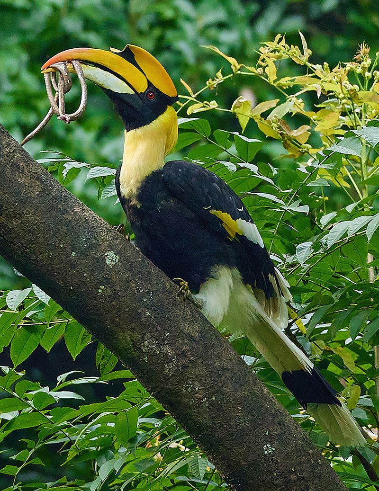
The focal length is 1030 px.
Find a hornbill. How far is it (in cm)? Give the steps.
Location: (203, 227)
Edge pixels: (88, 50), (348, 445)
Size in pixels = √((348 − 88)² + (445 − 50)²) = 473 px
True size ≈ 97.0 cm
Depth = focal length × true size / size in pixels = 1030 × 97.0 / 473 = 211.2 cm
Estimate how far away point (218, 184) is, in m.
2.098
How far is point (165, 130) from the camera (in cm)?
217.2
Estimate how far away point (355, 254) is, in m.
1.980
